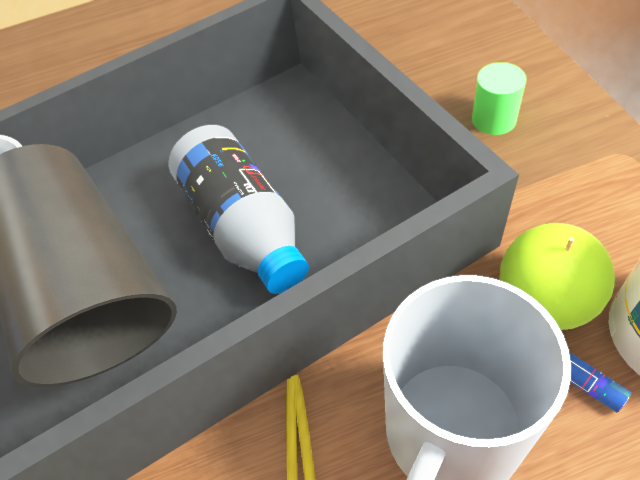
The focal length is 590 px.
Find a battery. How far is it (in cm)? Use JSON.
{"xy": [598, 384], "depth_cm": 32.7}
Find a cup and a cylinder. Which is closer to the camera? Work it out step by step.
Cup: at (70, 274), depth: about 27.3 cm
Cylinder: at (498, 98), depth: about 42.7 cm
Compare the depths: 27.3 < 42.7
Closer to the camera: cup
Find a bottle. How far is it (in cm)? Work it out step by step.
Position in the image: (238, 206)
Endpoints: (208, 230), (273, 188)
Size in pixels = sqrt((273 - 208)^2 + (230 - 188)^2) = 77 px
Actual size: about 5.1 cm
Depth = focal length * actual size / size in pixels = 590 * 5.1 / 77 = 39.1 cm
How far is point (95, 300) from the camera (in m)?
0.266
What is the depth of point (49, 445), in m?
0.277
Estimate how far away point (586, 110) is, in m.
0.462
